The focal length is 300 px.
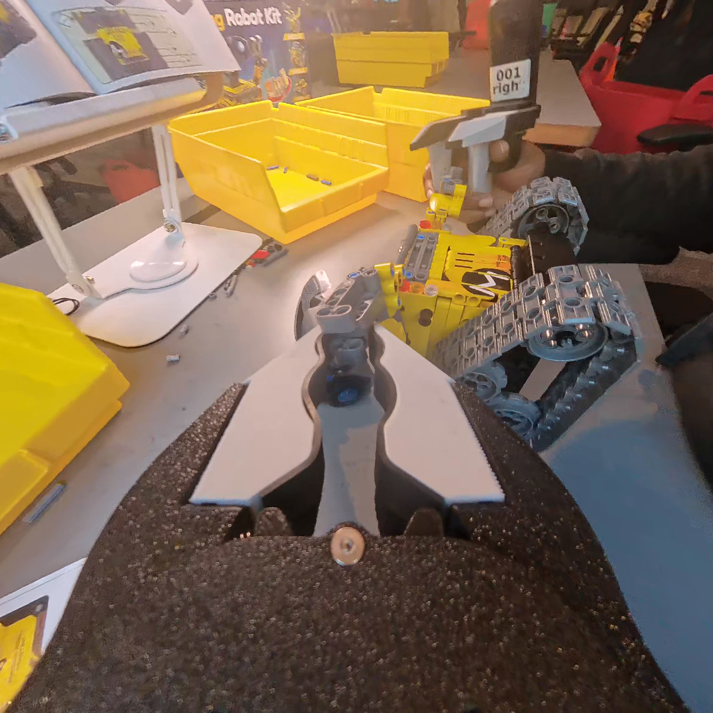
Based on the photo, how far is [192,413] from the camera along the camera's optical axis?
23.6cm

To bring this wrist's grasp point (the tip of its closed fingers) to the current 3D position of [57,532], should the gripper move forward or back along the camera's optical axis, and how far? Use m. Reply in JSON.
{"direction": "forward", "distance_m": 0.028}

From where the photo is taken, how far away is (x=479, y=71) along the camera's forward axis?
1.019 metres

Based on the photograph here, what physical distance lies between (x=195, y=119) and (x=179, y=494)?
2.028 ft

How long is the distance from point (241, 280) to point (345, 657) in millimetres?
364

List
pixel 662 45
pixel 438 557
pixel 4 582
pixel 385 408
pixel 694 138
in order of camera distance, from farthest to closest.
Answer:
pixel 662 45 → pixel 694 138 → pixel 4 582 → pixel 385 408 → pixel 438 557

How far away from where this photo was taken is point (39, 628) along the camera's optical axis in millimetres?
152

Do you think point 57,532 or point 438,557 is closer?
point 438,557

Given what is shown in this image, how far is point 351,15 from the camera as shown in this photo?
2.912 m

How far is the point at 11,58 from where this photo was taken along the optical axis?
7.04 inches

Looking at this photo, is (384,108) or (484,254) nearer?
(484,254)

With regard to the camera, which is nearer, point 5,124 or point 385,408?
point 385,408

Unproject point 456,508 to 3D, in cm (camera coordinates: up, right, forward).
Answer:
(-3.2, 2.1, 6.2)

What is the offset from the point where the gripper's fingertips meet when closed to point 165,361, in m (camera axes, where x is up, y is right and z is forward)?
(-0.019, -0.174, 0.119)

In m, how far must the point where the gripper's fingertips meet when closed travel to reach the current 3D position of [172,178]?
0.350

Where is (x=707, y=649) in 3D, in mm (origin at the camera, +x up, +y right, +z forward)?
(-141, 169, 144)

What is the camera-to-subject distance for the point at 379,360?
0.107 m

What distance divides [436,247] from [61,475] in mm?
299

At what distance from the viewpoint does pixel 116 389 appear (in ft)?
0.695

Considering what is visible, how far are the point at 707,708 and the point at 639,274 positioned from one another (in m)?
0.375

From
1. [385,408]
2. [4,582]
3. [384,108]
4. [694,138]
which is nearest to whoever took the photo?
[385,408]

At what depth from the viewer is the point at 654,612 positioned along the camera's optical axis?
153 mm

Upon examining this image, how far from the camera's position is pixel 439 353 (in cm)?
18.2

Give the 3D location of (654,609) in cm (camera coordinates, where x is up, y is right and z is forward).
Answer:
(-13.0, 15.4, 15.4)

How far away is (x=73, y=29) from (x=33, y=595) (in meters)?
0.361

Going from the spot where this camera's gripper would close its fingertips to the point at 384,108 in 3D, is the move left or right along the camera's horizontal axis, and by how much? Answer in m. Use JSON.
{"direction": "right", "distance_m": 0.058}

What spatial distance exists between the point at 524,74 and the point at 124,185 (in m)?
2.490
